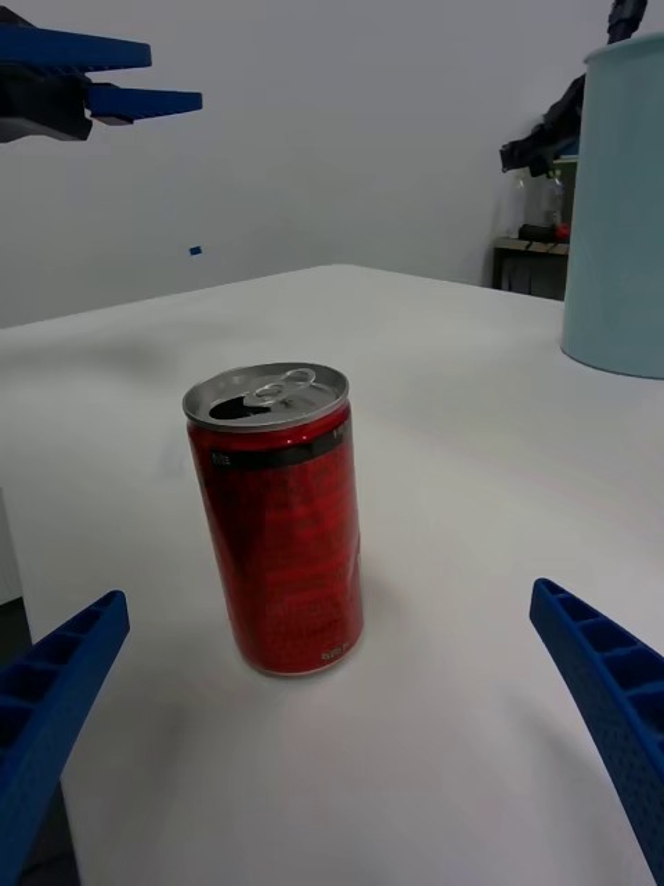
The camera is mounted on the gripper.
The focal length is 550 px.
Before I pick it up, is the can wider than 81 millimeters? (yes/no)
No.
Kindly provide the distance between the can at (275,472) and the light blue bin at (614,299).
365 millimeters.
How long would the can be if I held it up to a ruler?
110 millimeters.
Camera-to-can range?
155 millimeters.
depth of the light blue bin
409 millimeters.
